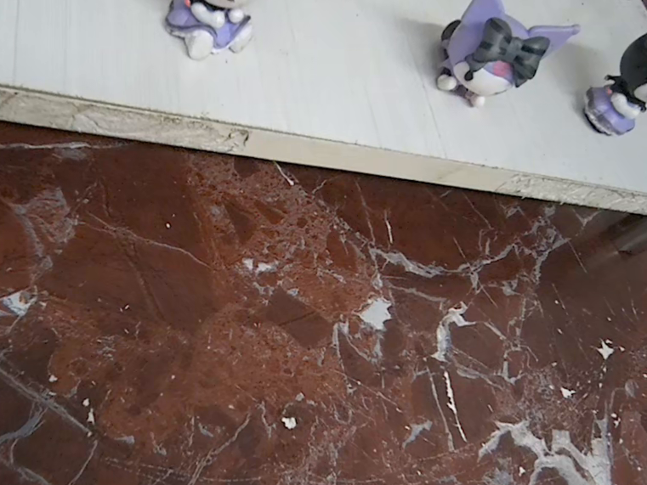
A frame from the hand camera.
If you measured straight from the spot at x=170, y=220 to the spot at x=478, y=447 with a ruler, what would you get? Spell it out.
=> eighteen centimetres
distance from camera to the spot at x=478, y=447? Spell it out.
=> twenty-nine centimetres
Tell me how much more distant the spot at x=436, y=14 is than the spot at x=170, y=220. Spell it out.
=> seven centimetres
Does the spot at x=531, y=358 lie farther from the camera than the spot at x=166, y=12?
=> yep
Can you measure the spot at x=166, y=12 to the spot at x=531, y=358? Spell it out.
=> twenty-five centimetres
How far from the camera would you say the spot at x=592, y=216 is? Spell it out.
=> forty-four centimetres
